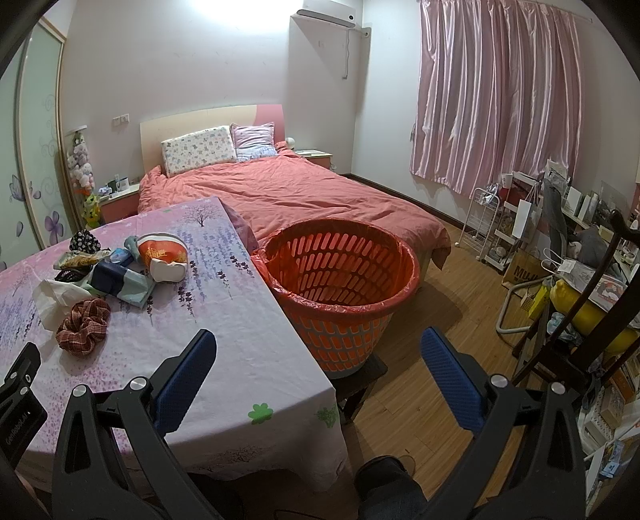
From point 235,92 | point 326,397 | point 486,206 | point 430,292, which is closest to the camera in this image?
point 326,397

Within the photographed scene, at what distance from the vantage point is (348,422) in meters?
0.752

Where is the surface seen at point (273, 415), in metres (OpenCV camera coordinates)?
(-0.040, 0.134, 0.181)

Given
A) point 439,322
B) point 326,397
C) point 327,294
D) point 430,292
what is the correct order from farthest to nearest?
1. point 430,292
2. point 439,322
3. point 327,294
4. point 326,397

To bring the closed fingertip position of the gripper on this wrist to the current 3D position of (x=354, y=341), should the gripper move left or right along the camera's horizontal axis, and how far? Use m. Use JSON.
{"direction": "right", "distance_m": 0.050}

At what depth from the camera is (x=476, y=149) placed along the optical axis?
175.6cm

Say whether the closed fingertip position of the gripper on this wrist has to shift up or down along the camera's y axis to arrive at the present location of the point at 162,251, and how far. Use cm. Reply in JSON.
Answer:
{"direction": "up", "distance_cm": 4.9}

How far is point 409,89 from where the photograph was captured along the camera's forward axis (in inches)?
83.82

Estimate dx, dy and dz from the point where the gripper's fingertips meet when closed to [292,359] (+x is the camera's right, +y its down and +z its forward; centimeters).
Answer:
(-2.9, 6.2, 10.2)

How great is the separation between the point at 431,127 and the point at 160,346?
8.739ft

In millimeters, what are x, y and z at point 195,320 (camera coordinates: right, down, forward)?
(-148, 71, 259)

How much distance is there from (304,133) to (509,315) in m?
2.699

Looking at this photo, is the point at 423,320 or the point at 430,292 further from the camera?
the point at 430,292

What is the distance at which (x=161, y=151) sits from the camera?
1728mm

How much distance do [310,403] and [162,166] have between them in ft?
7.602

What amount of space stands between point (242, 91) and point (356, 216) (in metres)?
1.965

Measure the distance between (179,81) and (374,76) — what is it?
2.243 m

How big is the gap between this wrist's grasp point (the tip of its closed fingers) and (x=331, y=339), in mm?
232

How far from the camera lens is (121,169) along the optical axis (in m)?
1.616

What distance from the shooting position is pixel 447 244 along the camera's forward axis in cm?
122.3

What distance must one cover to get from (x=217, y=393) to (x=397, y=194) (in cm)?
296.0

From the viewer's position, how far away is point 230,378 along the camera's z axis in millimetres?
205

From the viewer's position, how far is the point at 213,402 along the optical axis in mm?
181

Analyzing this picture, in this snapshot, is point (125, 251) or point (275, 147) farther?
point (275, 147)

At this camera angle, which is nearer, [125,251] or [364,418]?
[125,251]

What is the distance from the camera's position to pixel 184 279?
0.318 m

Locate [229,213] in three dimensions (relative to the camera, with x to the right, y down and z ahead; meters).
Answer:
(-0.245, -0.127, 0.632)
